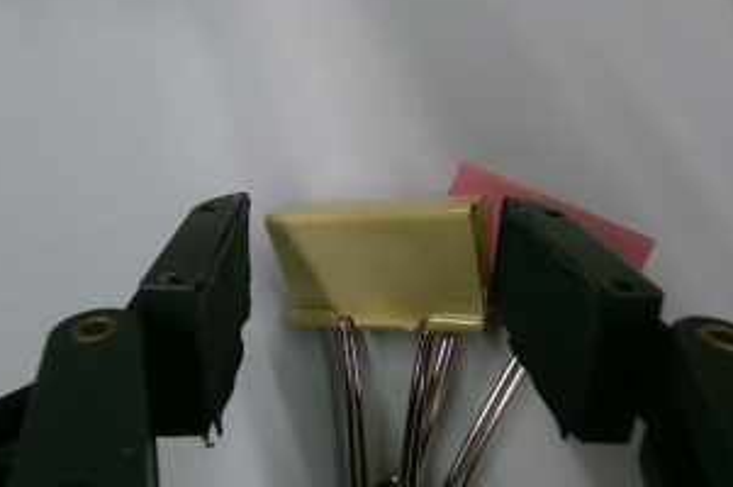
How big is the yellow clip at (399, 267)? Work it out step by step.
Real span ≈ 3.5 cm
Edges: (286, 274), (485, 263)
Apparent span = √((485 − 286)² + (274 − 263)²) = 199 px
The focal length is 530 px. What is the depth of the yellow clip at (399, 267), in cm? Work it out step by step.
Depth = focal length × real span ÷ apparent span = 530 × 3.5 ÷ 199 = 9.3 cm
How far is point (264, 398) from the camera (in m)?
0.12
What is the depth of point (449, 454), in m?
0.11
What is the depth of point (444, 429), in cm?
11.0
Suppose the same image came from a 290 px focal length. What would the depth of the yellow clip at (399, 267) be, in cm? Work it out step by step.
Depth = focal length × real span ÷ apparent span = 290 × 3.5 ÷ 199 = 5.1 cm
